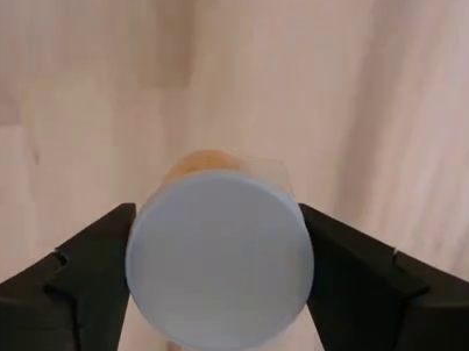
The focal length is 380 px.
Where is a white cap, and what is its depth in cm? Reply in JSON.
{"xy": [219, 260], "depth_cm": 8.6}
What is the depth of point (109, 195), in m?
0.227
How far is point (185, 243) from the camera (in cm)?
8.5
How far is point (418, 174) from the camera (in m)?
0.280
